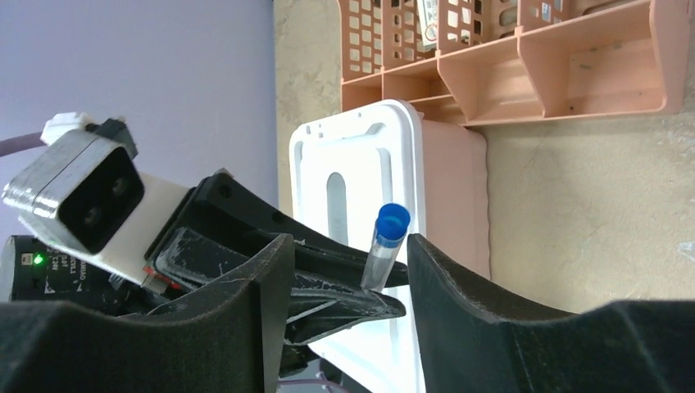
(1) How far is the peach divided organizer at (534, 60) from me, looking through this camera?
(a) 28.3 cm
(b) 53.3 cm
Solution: (a) 28.3 cm
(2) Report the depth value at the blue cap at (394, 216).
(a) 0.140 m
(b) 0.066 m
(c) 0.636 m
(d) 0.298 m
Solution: (a) 0.140 m
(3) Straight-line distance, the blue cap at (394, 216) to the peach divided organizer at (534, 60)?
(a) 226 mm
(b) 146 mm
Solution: (a) 226 mm
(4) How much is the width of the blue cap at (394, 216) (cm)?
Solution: 1.2 cm
